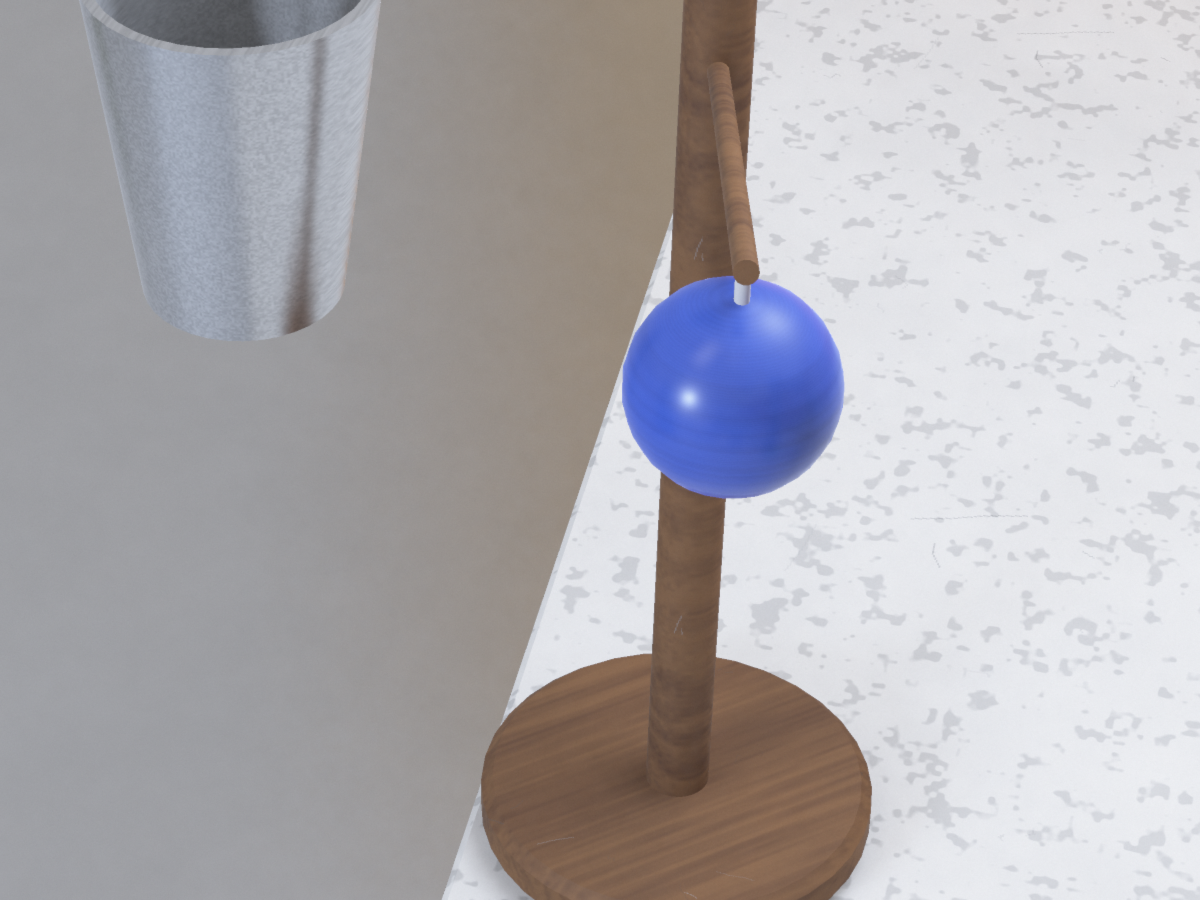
Q1. Range to the ball located at column 732, row 388? Roughly is fine. Don't use digits.
A1. sixty-seven centimetres

Q2. Range to pixel column 615, row 416? Roughly is fine. Don't use digits.
A2. one hundred nine centimetres

Q3. Range to pixel column 190, row 781? Roughly is fine. Don't use digits.
A3. one hundred eighty-eight centimetres

Q4. Range to pixel column 595, row 827? Roughly is fine. Don't use digits.
A4. ninety-three centimetres

